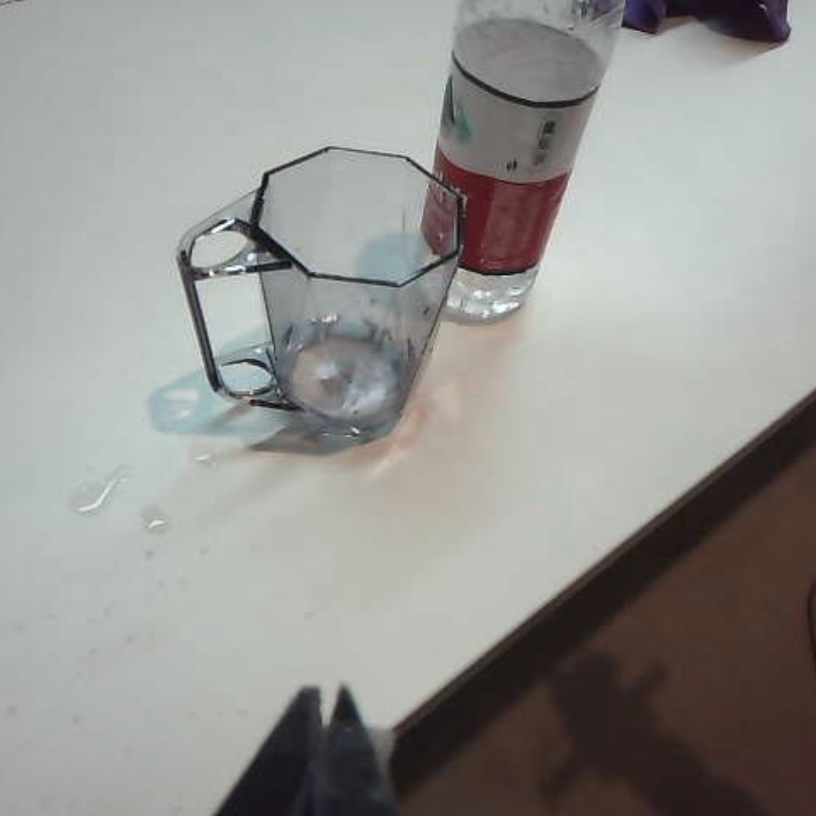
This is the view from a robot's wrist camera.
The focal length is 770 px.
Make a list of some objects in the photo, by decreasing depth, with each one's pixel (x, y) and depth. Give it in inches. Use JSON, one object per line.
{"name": "clear plastic mug", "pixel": [354, 254], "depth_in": 13.4}
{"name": "clear plastic bottle", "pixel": [524, 80], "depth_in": 11.9}

